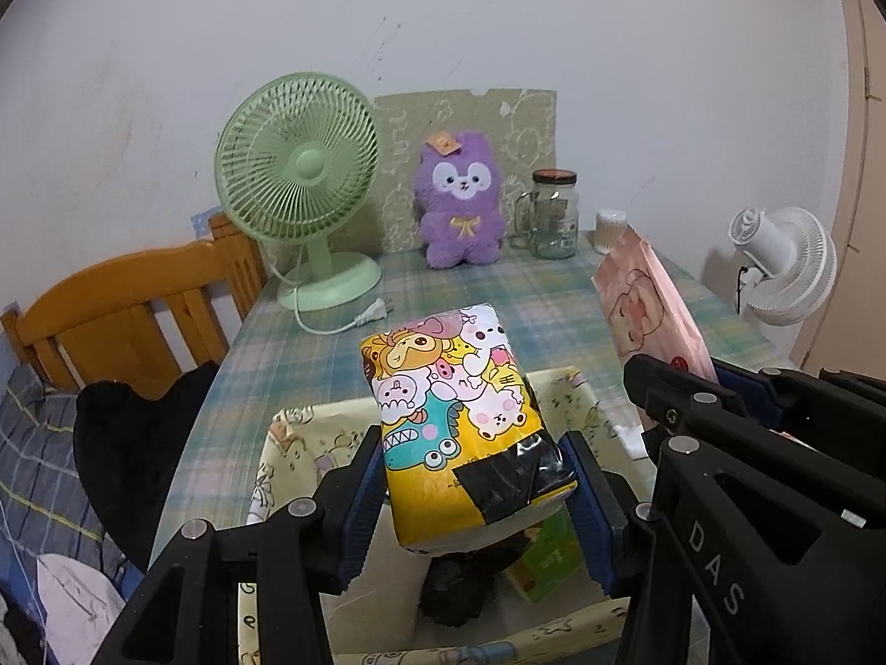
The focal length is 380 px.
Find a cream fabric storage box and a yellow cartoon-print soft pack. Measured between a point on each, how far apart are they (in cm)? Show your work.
Cream fabric storage box: at (443, 651), depth ≈ 10.6 cm
Yellow cartoon-print soft pack: at (462, 418), depth ≈ 10.6 cm
Difference in the image plane ≈ 9.4 cm
Depth difference = 10.6 − 10.6 = 0.0 cm
Straight-line distance = √(difference in the image plane² + depth difference²) = √(9.4² + 0.0²) = 9.4 cm
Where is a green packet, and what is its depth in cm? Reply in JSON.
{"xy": [546, 557], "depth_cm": 18.8}
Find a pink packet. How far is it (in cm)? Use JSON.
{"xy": [648, 306], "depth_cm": 13.0}
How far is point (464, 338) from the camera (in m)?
0.126
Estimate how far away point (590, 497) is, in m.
0.081
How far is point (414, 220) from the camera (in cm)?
65.3
